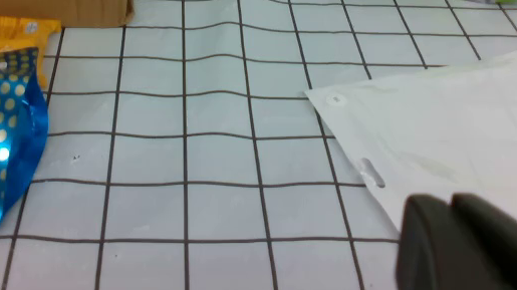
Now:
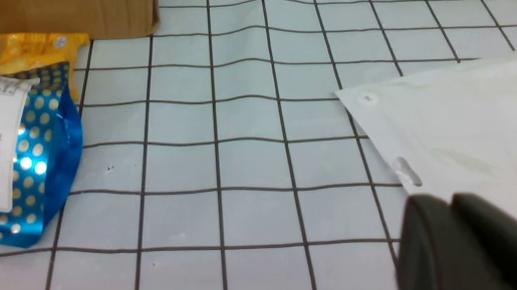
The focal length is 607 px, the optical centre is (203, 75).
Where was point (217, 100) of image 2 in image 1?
[187, 94]
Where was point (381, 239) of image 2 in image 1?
[344, 237]
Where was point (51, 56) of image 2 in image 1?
[21, 41]
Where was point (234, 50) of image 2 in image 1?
[207, 45]
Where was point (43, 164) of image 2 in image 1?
[6, 150]
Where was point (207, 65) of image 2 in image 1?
[179, 59]
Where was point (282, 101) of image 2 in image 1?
[252, 98]
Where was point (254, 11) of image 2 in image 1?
[229, 7]
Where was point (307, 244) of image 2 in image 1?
[270, 240]
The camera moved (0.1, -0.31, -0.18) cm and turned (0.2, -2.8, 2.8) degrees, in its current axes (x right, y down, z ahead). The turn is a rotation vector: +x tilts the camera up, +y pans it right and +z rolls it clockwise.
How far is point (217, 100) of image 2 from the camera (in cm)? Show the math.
Same point in image 1: (187, 94)
Lens distortion: small
Corrected for the turn = (187, 94) rotated by (-0.2, 2.8, -2.8) degrees = (218, 96)
Shift in y = 96 - 100 = -4 px, too small to triangulate
Depth by eye ~ 45.2 cm
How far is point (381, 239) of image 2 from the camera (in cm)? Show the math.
Same point in image 1: (344, 237)
Lens distortion: small
Corrected for the turn = (344, 237) rotated by (-0.2, 2.8, -2.8) degrees = (384, 233)
Shift in y = 233 - 239 = -6 px, too small to triangulate
Depth by eye ~ 37.1 cm
